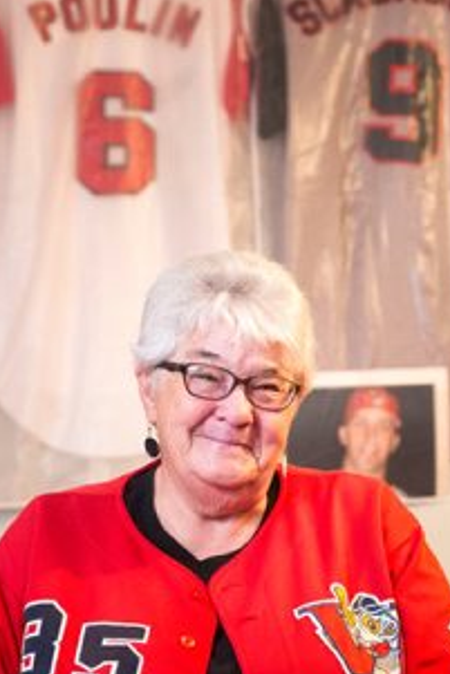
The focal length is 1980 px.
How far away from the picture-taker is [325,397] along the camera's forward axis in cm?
343

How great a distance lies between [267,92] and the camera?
351cm

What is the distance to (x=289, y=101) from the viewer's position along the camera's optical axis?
138 inches

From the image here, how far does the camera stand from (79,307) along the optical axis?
348 centimetres

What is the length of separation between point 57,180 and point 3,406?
407 mm

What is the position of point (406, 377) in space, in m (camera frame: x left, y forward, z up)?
(-0.31, 3.42, -0.07)

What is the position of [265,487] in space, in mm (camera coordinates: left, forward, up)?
(-46, 2257, -171)

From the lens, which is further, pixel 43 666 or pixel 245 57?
pixel 245 57

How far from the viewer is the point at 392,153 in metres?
3.48

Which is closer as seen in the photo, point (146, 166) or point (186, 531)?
point (186, 531)

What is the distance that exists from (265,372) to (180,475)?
6.1 inches

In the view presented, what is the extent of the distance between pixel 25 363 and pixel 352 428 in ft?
1.89

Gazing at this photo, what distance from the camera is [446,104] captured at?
11.4 feet

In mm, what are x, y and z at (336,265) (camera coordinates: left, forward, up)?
(-194, 3453, 124)

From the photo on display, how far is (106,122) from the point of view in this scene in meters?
3.54

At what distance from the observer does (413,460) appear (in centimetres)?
341

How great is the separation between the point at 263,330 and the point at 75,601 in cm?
36

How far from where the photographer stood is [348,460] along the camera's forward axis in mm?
3419

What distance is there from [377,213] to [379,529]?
50.9 inches

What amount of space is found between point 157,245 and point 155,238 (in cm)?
1
